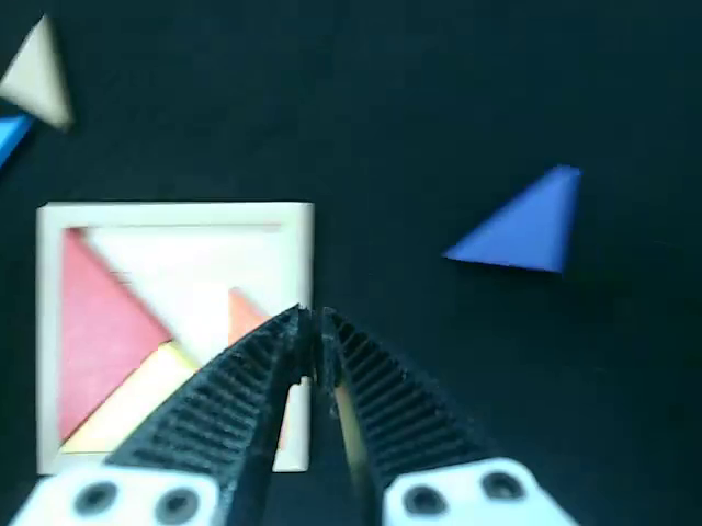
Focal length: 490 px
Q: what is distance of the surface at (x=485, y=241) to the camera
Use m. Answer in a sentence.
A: The estimated depth of the surface at (x=485, y=241) from the camera is 0.222 m.
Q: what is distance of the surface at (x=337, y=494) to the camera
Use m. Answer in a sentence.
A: The estimated depth of the surface at (x=337, y=494) from the camera is 0.227 m.
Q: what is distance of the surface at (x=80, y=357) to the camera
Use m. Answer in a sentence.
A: The estimated depth of the surface at (x=80, y=357) from the camera is 0.224 m.
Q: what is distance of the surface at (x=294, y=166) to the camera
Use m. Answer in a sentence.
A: The estimated depth of the surface at (x=294, y=166) from the camera is 0.227 m.
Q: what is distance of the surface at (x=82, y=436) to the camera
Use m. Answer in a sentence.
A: The estimated depth of the surface at (x=82, y=436) from the camera is 0.225 m.
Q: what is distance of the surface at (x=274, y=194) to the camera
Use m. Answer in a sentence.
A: The estimated depth of the surface at (x=274, y=194) from the camera is 0.227 m.
